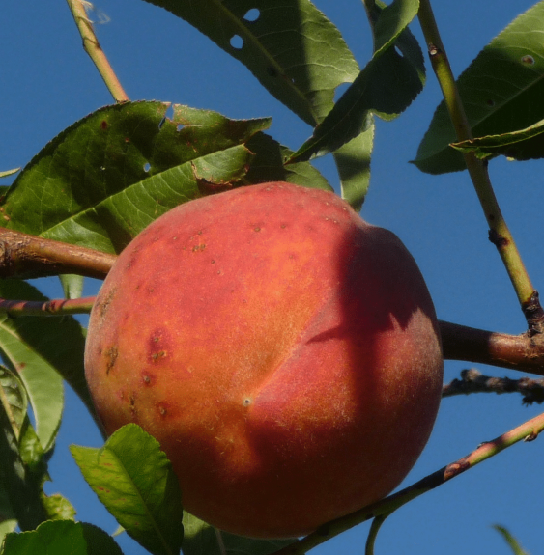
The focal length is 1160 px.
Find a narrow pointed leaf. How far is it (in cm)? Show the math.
Location: (363, 100)
Opposite edges: (290, 162), (412, 64)
Apparent span = √((412 − 290)² + (162 − 64)²) = 156 px
True span ≈ 3.3 cm
Distance = focal length × true span / apparent span = 1160 × 3.3 / 156 = 24.5 cm
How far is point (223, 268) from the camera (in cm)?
21.9
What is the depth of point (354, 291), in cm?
21.9
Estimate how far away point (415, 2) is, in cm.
23.1
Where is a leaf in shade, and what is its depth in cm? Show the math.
Location: (356, 167)
Opposite edges: (352, 207), (372, 121)
Apparent span = √((372 − 352)² + (207 − 121)²) = 88 px
True span ≈ 2.2 cm
Distance = focal length × true span / apparent span = 1160 × 2.2 / 88 = 29.0 cm
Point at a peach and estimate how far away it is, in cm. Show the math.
Location: (271, 356)
Opposite edges: (134, 240), (404, 475)
Apparent span = √((404 − 134)² + (475 − 240)²) = 358 px
True span ≈ 6.7 cm
Distance = focal length × true span / apparent span = 1160 × 6.7 / 358 = 21.7 cm
